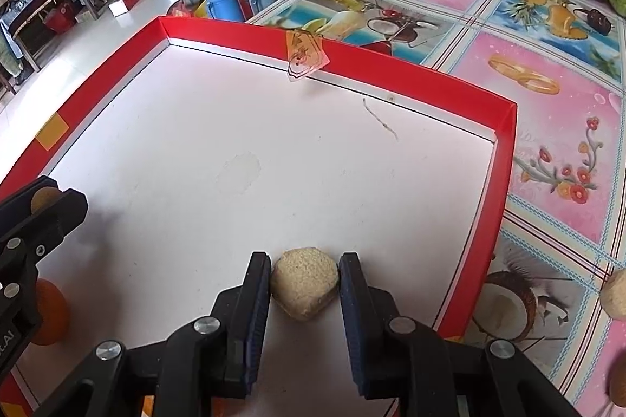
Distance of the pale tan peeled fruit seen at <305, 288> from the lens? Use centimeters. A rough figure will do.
11 centimeters

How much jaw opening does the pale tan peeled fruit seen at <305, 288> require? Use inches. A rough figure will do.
1 inch

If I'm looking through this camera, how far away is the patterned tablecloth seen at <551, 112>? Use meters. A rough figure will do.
0.16 meters

